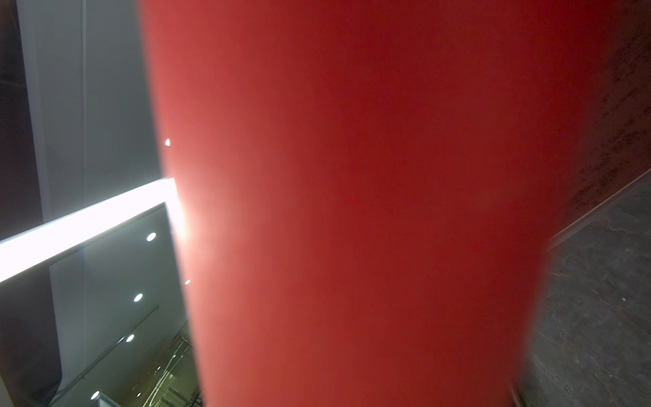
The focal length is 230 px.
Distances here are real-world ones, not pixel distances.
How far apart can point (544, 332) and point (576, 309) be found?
0.067 meters

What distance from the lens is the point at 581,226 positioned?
1.627 feet

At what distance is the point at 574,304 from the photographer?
425mm

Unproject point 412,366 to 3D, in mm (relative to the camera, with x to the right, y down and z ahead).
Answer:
(60, 102, 149)

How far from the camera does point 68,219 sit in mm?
479

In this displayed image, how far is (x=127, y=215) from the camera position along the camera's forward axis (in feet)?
1.817

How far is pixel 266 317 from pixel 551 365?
1.824 ft

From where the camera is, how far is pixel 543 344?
0.431 metres

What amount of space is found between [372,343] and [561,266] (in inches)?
25.13

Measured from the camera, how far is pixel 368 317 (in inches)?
5.12

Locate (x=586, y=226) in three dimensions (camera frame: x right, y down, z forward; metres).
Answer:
(0.563, 0.054, 0.483)

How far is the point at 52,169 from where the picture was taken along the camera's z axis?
1.472 m

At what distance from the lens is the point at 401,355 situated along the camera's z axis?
0.482 feet
